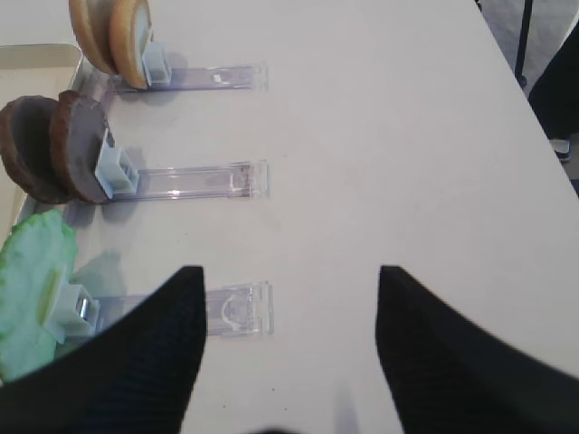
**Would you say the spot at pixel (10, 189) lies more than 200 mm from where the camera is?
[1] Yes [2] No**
[1] Yes

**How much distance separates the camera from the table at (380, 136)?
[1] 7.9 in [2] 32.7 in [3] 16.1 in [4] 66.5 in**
[3] 16.1 in

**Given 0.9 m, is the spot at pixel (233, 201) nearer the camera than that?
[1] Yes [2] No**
[1] Yes

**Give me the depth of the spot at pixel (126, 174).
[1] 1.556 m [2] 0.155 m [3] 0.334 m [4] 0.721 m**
[3] 0.334 m

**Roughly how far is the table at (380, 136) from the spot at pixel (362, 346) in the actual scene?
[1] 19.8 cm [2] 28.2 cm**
[1] 19.8 cm

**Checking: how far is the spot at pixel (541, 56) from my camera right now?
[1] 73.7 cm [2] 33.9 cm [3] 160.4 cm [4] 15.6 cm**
[3] 160.4 cm

